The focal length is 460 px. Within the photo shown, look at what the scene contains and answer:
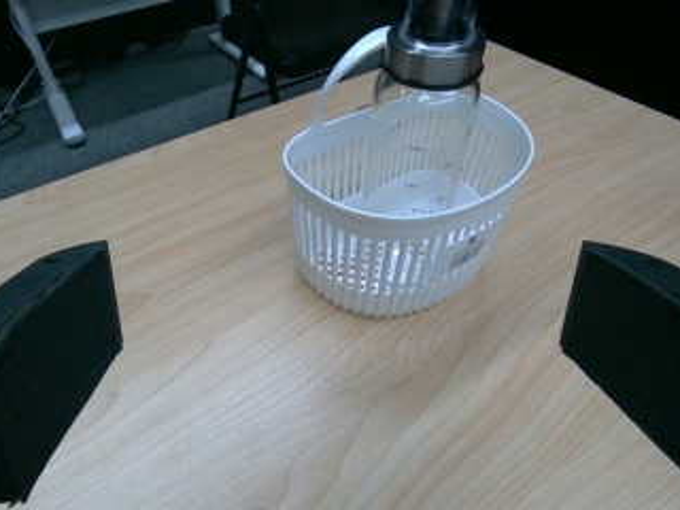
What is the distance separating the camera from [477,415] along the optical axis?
0.277 m

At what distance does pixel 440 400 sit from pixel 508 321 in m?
0.080

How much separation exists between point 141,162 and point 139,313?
0.187 metres

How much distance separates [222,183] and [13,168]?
1391mm

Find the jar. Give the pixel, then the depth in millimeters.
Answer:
[430, 109], 239 millimeters

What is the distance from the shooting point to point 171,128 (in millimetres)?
1578

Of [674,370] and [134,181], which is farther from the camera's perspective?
[134,181]

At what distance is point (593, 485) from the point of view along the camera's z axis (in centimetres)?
25.3

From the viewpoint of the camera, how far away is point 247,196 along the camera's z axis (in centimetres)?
40.7

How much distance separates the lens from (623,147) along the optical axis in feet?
1.554

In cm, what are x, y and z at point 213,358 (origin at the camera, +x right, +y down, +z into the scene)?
(-8.2, 6.7, 29.5)

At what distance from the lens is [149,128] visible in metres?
1.577

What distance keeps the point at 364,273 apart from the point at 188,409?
134 millimetres

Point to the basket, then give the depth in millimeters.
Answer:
(409,219), 243 millimeters

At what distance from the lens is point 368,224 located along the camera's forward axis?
0.809ft

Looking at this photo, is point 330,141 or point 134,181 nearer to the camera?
point 330,141

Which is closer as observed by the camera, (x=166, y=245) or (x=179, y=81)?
(x=166, y=245)

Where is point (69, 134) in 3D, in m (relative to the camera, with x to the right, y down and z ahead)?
(-0.911, -0.404, 1.475)

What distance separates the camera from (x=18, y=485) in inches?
2.33
